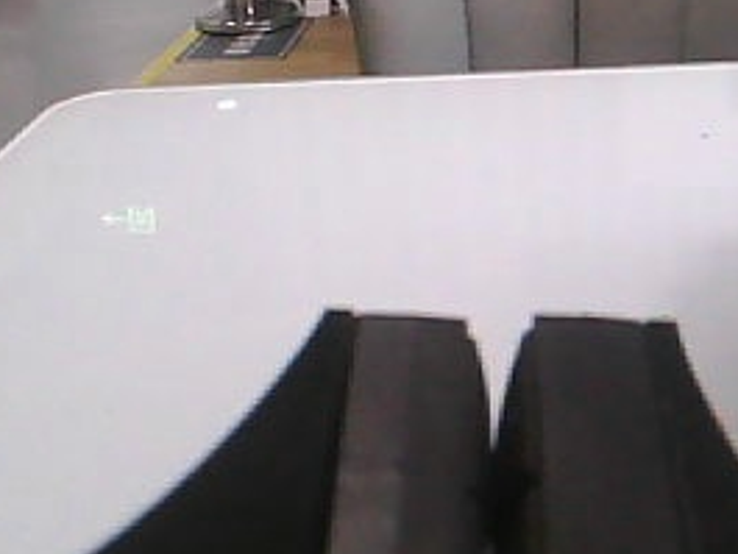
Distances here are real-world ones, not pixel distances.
Euclidean the point at 502,274–the point at 653,12:
87 centimeters
straight-line distance the point at 40,135 to the point at 285,547:
83 centimeters
d(the point at 146,254, the point at 394,391):
61 centimeters
deeper object, the point at 394,391 vs the point at 653,12:
the point at 653,12
distance camera to the point at 285,547:
8 centimeters
farther from camera (the point at 151,254 vs the point at 40,135):
the point at 40,135
range to the point at 146,254:
70 centimeters
